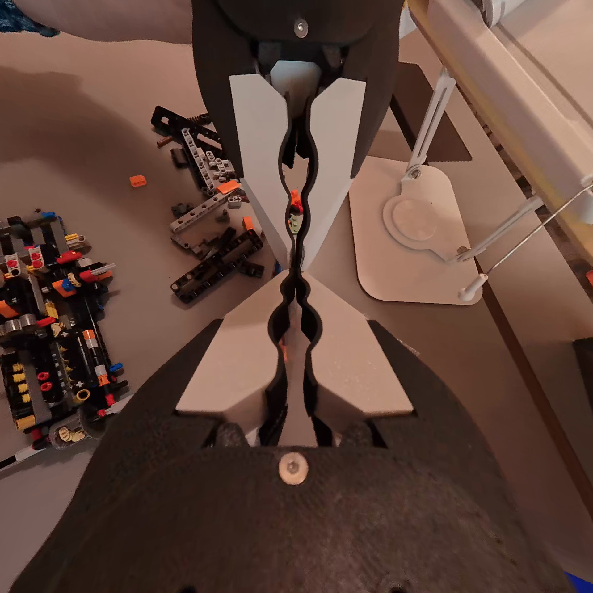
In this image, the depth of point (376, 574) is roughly 3.8 cm.
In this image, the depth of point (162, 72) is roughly 35.4 cm.
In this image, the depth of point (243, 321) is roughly 9.3 cm.
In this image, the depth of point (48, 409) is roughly 17.6 cm.
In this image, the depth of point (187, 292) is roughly 24.3 cm.
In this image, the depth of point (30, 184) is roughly 25.9 cm.
